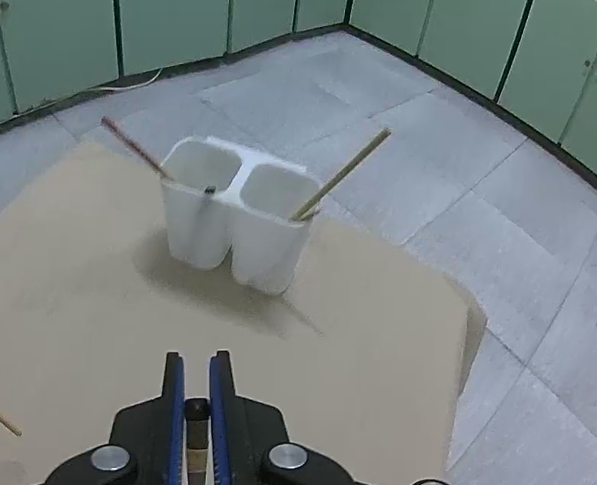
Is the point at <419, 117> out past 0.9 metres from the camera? Yes.
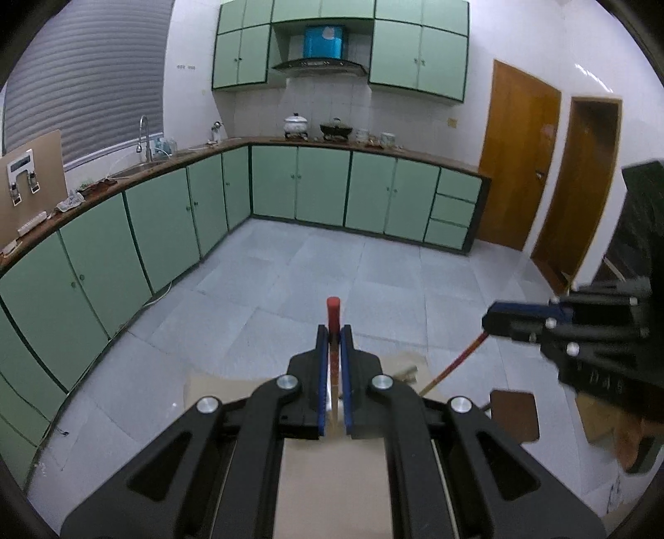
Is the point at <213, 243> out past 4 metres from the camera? No.
